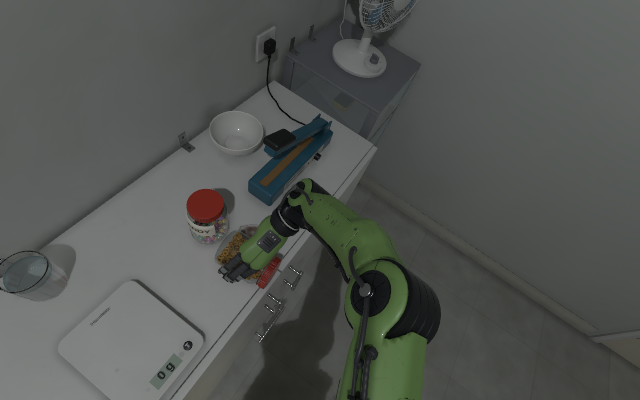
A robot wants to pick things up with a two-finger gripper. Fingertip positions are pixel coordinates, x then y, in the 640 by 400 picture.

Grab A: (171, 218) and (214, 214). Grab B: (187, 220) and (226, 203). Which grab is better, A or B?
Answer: B

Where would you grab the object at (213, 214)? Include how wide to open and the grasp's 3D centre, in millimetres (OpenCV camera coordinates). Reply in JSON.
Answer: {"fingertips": [[185, 214], [227, 207]], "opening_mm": 90, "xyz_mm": [-256, 24, 700]}

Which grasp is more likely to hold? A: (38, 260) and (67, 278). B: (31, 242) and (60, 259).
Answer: A

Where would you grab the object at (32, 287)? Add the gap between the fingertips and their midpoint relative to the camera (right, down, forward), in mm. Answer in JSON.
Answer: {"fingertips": [[21, 302], [60, 260]], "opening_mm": 88, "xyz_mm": [-535, 156, 597]}

